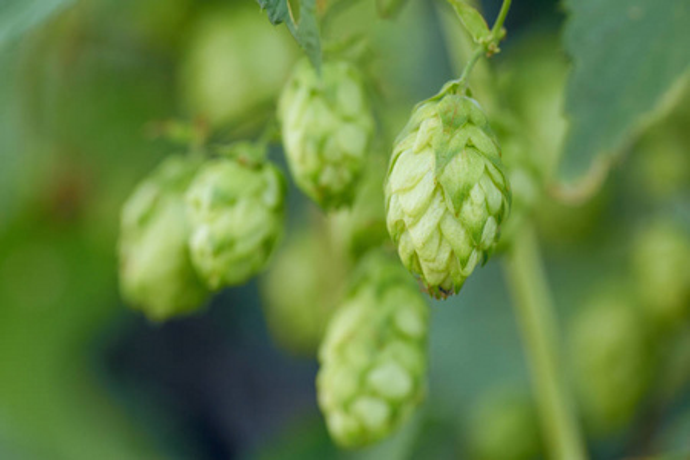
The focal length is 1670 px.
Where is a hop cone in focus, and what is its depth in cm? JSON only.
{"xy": [445, 192], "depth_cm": 27.4}
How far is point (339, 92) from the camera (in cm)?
32.5
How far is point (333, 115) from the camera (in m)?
0.322
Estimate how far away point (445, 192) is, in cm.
27.4
